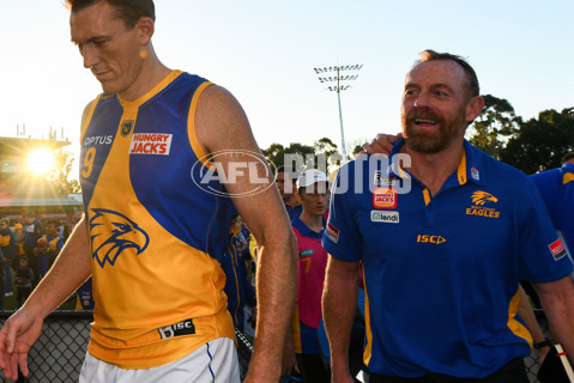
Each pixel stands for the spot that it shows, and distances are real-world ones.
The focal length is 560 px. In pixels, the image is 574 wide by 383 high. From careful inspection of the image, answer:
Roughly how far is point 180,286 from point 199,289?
71 mm

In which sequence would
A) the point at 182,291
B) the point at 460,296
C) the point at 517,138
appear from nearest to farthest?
the point at 182,291, the point at 460,296, the point at 517,138

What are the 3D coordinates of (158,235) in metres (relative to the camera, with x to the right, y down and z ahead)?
(-0.45, 0.15, 1.99)

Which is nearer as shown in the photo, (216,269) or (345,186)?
(216,269)

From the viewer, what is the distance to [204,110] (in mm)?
2025

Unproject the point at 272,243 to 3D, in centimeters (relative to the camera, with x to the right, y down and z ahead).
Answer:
(-5, 17, 188)

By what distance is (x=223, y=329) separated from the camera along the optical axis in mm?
2056

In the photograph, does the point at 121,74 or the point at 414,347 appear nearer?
the point at 121,74

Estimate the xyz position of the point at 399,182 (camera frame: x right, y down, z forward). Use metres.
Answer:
(0.56, -0.04, 2.77)

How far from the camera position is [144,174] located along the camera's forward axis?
2021 mm

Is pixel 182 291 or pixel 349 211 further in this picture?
pixel 349 211

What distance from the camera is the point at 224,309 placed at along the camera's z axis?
7.00 ft

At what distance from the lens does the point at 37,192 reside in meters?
65.4

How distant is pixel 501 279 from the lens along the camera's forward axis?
2.56 metres

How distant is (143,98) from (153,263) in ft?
2.18

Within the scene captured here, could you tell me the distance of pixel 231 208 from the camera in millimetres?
2192

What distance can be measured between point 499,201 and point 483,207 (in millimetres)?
76

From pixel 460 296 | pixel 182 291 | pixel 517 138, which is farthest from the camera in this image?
pixel 517 138

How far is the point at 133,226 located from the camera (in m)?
2.01

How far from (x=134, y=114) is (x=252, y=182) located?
599 mm

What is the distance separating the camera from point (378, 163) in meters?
2.94

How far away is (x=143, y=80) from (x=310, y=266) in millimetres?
3535

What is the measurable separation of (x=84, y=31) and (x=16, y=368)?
4.54ft
